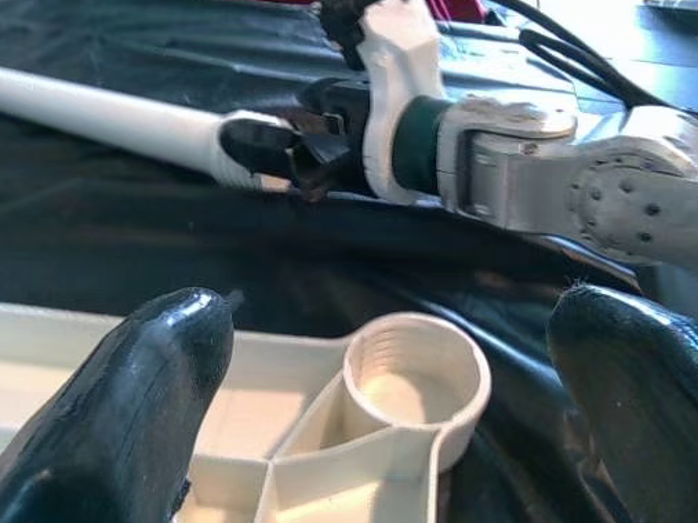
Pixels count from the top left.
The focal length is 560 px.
**The spot at x=203, y=71 or the empty threaded socket at x=414, y=376: which one is nearer the camera?**
the empty threaded socket at x=414, y=376

